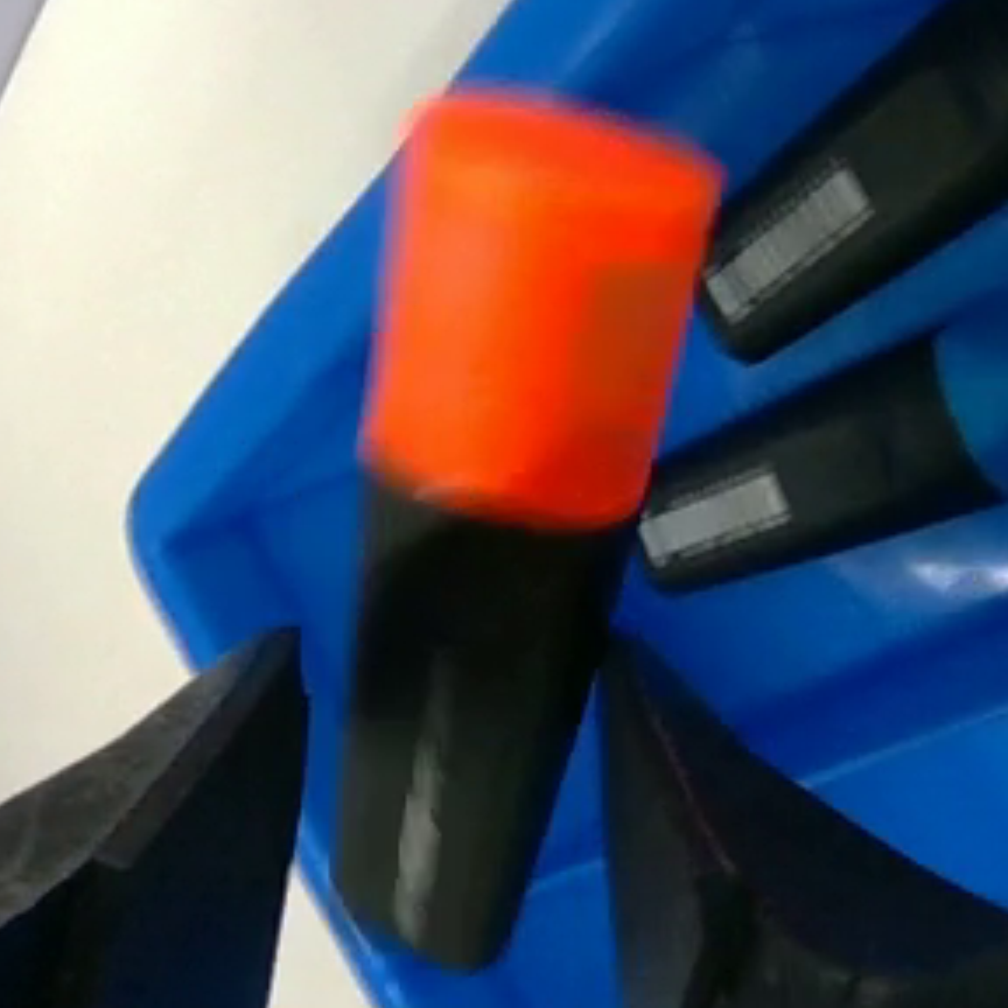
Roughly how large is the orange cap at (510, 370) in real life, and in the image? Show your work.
True span ≈ 3.4 cm
Opposite edges: (475, 511), (575, 110)
Span in the image = √((575 − 475)² + (511 − 110)²) = 413 px
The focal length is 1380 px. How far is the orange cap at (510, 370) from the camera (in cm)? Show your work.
Depth = focal length × true span / span in the image = 1380 × 3.4 / 413 = 11.4 cm
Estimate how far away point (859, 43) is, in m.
0.178
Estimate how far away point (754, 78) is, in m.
0.172
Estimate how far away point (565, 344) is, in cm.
11.1
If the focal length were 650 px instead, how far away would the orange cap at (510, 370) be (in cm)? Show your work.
Depth = focal length × true span / span in the image = 650 × 3.4 / 413 = 5.4 cm
